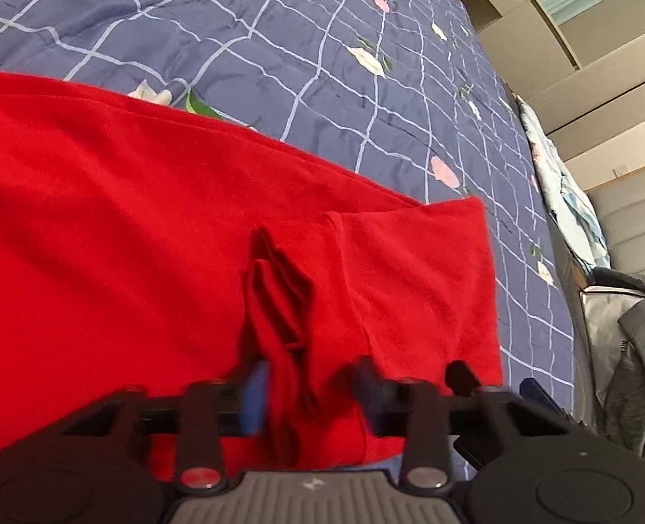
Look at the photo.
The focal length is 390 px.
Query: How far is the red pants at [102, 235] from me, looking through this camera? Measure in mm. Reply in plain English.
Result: Approximately 130 mm.
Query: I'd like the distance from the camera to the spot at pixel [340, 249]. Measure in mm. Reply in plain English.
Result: The depth is 189 mm.
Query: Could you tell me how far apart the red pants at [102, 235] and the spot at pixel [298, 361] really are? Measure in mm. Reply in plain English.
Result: Just about 93 mm.
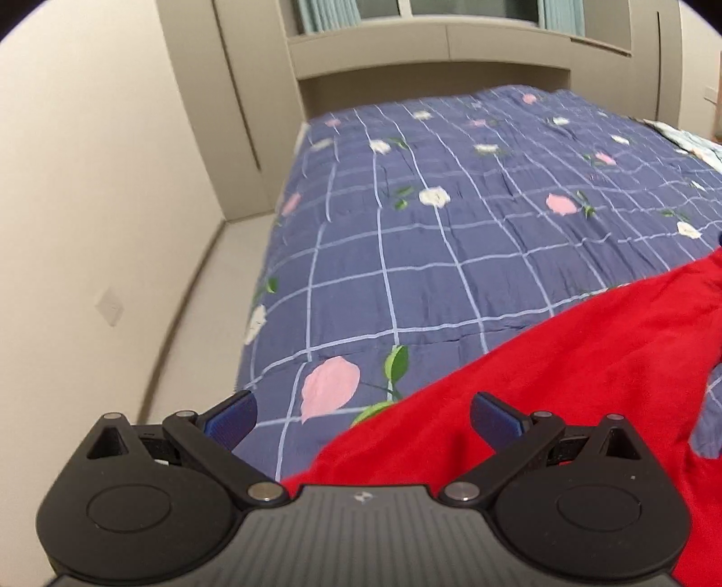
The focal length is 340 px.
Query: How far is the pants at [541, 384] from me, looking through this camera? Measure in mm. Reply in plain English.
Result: Approximately 184 mm.
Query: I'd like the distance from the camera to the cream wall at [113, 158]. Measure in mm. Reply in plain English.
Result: The depth is 774 mm.
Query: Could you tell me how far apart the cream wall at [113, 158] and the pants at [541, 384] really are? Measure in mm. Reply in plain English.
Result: Just about 1226 mm.
